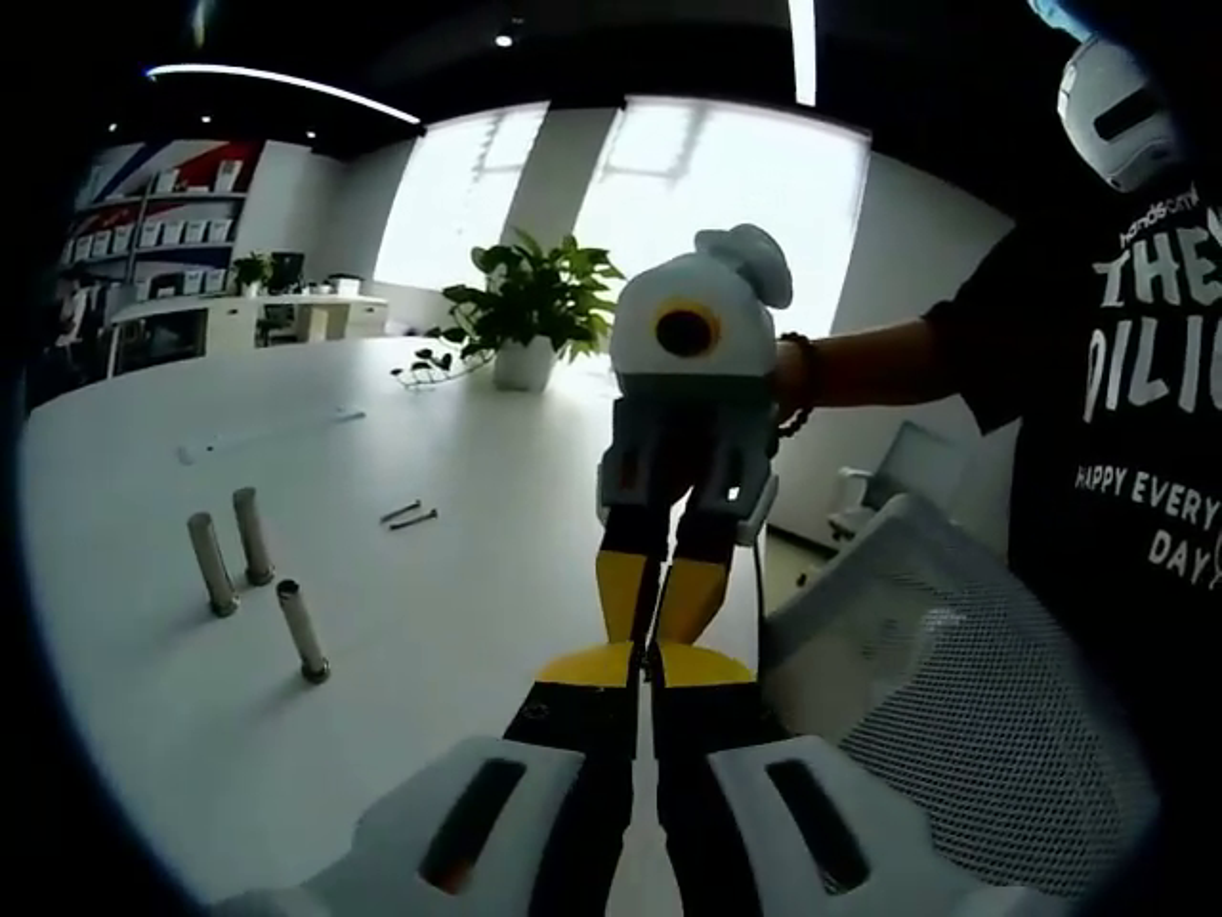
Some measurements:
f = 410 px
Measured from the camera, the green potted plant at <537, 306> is 77.9 cm away.
